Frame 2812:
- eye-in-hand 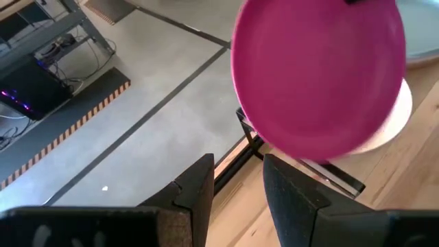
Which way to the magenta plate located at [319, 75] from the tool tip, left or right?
right
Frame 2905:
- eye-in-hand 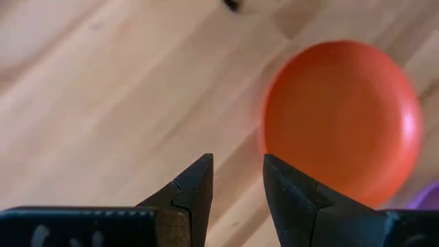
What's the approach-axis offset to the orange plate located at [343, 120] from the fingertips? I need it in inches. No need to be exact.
7 inches
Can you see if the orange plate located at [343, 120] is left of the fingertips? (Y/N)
N
